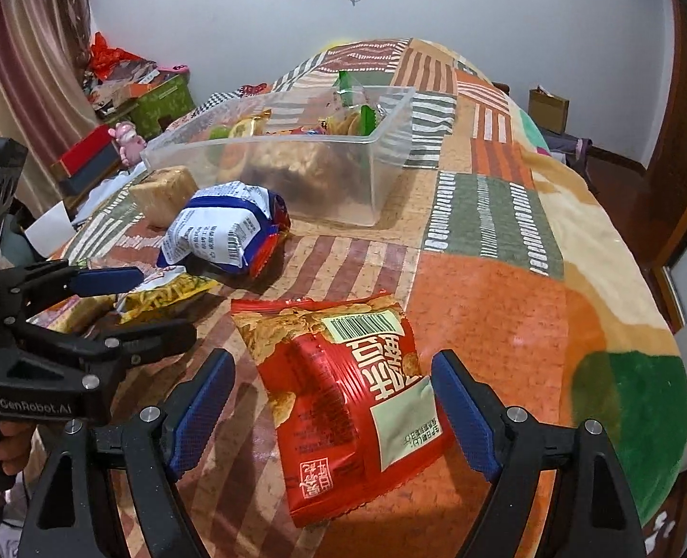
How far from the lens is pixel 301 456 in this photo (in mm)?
91

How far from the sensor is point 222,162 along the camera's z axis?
220 mm

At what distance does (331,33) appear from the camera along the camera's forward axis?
1.16 m

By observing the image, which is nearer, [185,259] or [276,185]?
[185,259]

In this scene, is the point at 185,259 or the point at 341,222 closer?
the point at 185,259

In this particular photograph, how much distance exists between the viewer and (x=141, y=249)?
0.24m

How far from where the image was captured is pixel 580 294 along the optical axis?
14.7 cm

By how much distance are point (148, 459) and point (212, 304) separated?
0.13 meters

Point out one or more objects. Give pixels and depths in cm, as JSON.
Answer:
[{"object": "red snack packet", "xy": [340, 402], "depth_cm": 9.5}]

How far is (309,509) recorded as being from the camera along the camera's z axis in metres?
0.08

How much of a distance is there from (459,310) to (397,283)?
39mm

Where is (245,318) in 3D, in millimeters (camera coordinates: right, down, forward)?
(-44, 18, 128)

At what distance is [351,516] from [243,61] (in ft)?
6.35

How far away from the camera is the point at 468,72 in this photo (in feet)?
1.86

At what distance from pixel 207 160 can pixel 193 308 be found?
0.14 metres

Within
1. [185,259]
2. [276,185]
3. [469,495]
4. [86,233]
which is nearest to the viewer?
[469,495]

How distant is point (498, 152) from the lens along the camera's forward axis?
11.36 inches

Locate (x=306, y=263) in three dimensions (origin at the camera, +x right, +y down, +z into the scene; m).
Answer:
(-0.024, -0.010, 0.189)
